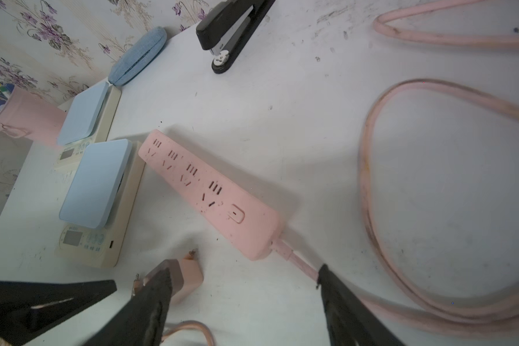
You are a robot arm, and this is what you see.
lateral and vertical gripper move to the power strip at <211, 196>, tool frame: left: 32 mm / down: 24 mm
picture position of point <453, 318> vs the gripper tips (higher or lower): lower
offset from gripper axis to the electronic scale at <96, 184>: left: 220 mm / down: 60 mm
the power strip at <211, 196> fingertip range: 113 mm
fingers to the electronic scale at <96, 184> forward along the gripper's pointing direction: 189 mm
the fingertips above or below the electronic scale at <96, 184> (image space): below
